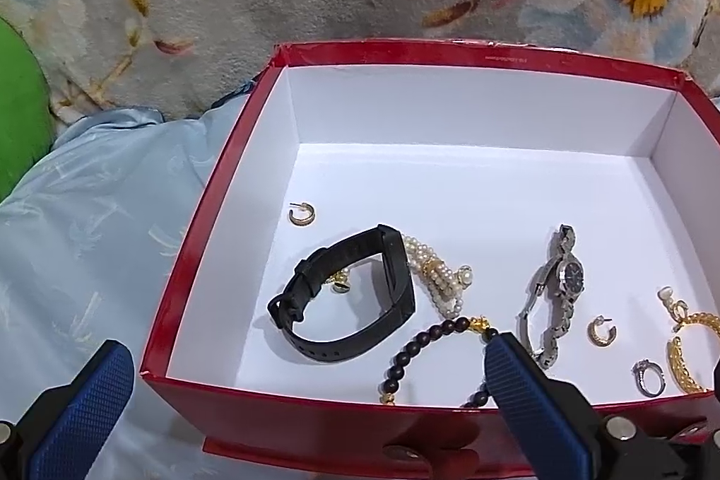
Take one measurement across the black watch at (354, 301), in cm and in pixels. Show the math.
Real size ≈ 6.1 cm
Endpoints: (317, 249), (382, 340)
Size in the image = √((382 - 317)² + (340 - 249)²) = 112 px
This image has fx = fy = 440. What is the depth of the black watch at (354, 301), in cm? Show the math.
Depth = focal length · real size / size in the image = 440 · 6.1 / 112 = 24.0 cm
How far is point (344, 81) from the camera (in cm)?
30.3
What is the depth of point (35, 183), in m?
0.382
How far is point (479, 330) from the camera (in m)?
0.219
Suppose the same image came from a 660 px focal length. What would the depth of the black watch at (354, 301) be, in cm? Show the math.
Depth = focal length · real size / size in the image = 660 · 6.1 / 112 = 35.9 cm
